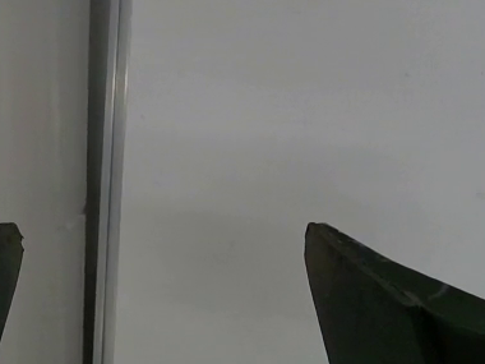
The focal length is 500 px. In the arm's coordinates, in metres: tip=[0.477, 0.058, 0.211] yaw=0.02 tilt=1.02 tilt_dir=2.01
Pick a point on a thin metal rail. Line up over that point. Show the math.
Thin metal rail: at (109, 120)
Going straight down, the gripper lands at: (338, 203)
Error right in the image ~ -0.215 m
Error up in the image ~ 0.068 m
Image right, in the arm's axes = (cos(yaw), sin(yaw)) = (cos(0.02), sin(0.02)) = (1.000, 0.020)
Image up, in the arm's axes = (-sin(yaw), cos(yaw)) = (-0.020, 1.000)
Move = error right * image right + error up * image up = -0.215 * (1.000, 0.020) + 0.068 * (-0.020, 1.000) = (-0.216, 0.064) m
New position = tip + move = (0.477, 0.058) + (-0.216, 0.064) = (0.261, 0.122) m
Length of the move = sqrt((-0.216)**2 + 0.064**2) = 0.225 m
Lined up before the move (within 0.02 m)? 0.225 >= 0.02, so no
